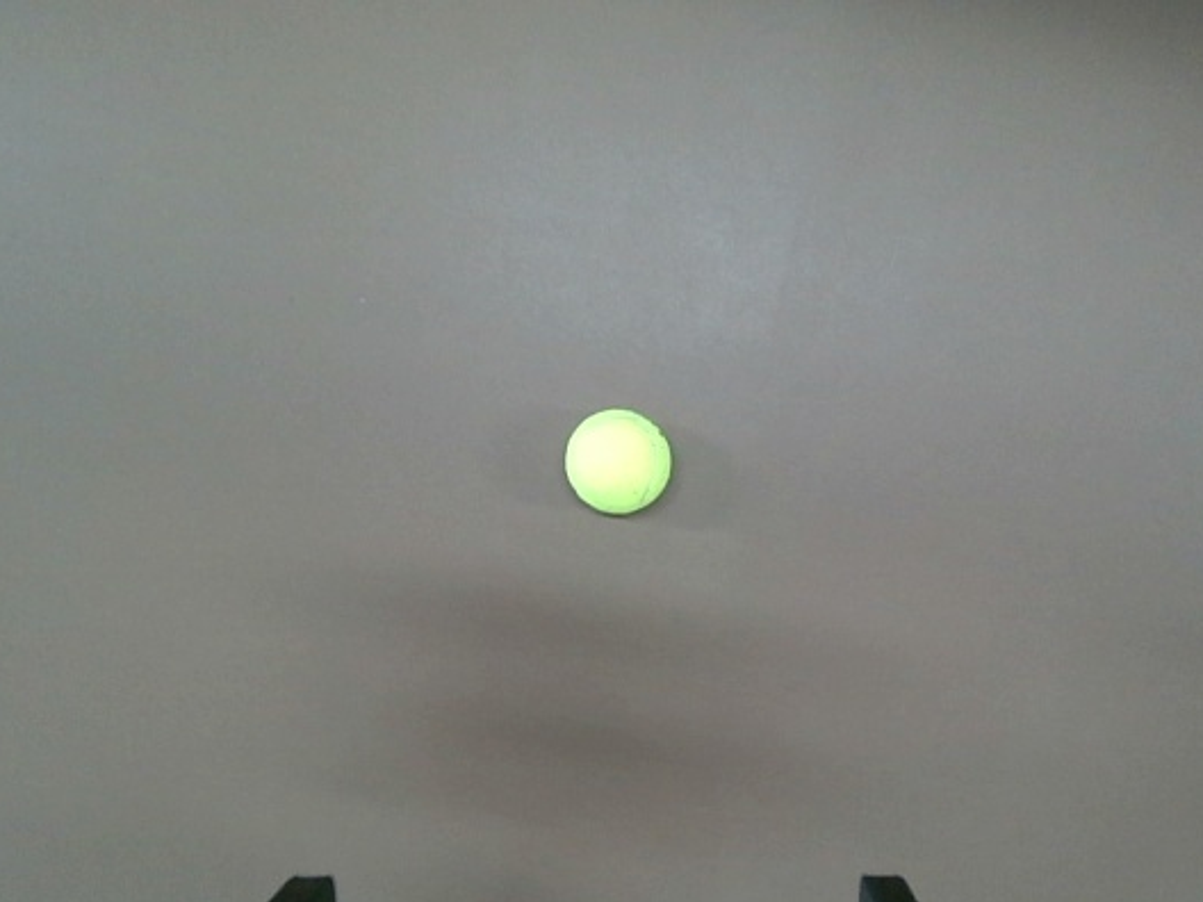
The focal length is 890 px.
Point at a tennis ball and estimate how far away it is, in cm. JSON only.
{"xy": [616, 461], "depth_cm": 54.7}
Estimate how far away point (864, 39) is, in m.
0.537
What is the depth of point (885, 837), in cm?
62.6
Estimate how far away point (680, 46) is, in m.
0.540
